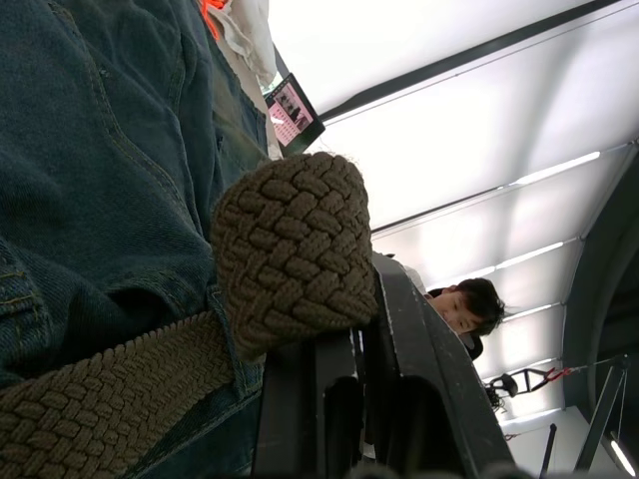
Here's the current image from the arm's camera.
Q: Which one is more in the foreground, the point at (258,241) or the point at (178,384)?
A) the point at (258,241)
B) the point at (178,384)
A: A
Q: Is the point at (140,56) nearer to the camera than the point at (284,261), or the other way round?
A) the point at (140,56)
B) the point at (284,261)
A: B
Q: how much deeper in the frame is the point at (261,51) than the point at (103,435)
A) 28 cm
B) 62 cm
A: B
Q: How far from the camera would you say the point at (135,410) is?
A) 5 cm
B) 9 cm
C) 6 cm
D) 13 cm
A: B
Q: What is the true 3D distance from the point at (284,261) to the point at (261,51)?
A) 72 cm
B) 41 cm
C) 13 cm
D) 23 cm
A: A
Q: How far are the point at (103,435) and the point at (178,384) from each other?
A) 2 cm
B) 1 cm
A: A
